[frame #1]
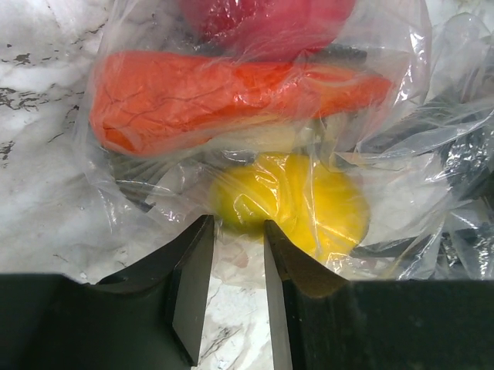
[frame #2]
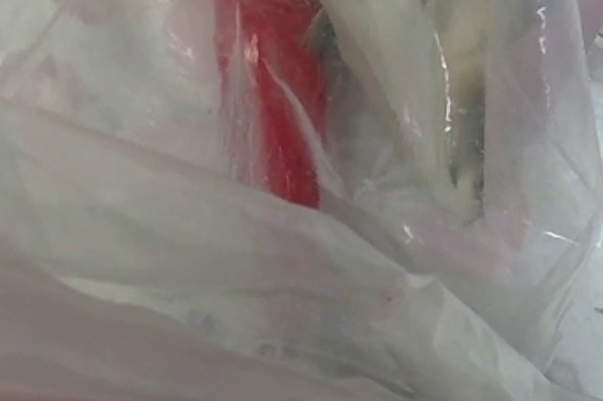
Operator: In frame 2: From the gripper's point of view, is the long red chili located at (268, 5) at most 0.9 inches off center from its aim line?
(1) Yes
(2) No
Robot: (2) No
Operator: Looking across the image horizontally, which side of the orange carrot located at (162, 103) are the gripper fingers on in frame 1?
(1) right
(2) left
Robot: (1) right
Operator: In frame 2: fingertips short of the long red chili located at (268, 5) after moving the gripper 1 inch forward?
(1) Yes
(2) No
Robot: (1) Yes
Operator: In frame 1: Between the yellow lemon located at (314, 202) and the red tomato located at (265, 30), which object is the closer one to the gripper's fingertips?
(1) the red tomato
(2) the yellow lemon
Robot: (2) the yellow lemon
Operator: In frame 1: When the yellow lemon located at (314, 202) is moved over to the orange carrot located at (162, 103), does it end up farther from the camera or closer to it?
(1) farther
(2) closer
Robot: (2) closer
